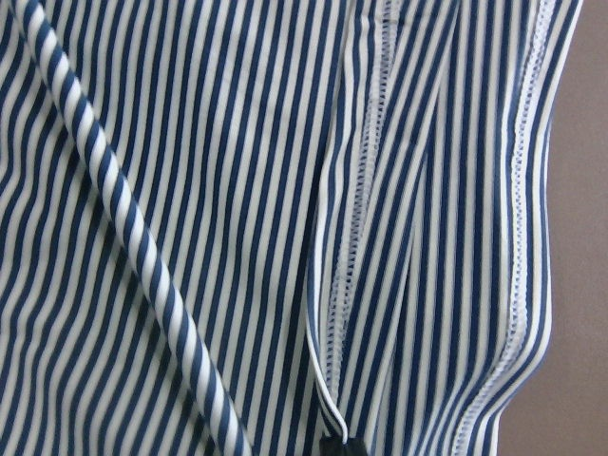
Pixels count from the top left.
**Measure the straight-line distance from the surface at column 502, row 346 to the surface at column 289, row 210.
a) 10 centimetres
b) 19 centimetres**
a)

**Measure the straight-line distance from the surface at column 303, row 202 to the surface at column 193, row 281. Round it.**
5 centimetres

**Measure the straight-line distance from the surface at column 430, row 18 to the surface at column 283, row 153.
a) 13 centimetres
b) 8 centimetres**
b)

